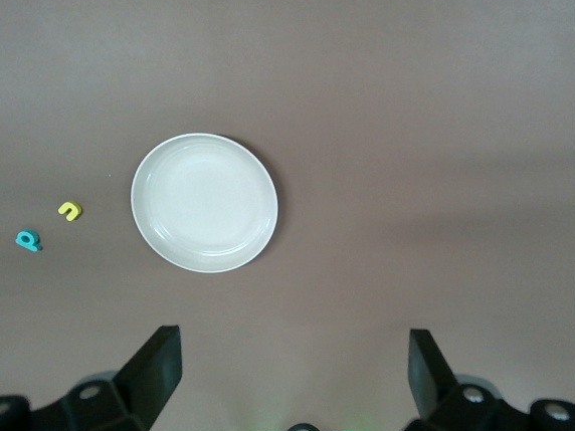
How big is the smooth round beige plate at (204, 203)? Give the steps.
Physical span: about 20.0 cm
Edges: (131, 202), (277, 202)
Span in the image = 277 - 131 = 146 px
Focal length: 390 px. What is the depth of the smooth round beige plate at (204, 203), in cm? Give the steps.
Distance from the camera = focal length * physical span / span in the image = 390 * 20.0 / 146 = 53.4 cm
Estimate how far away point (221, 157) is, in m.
0.527
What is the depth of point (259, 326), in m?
0.609
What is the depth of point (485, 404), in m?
0.101
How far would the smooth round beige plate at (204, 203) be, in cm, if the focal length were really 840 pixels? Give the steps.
Distance from the camera = focal length * physical span / span in the image = 840 * 20.0 / 146 = 115.1 cm
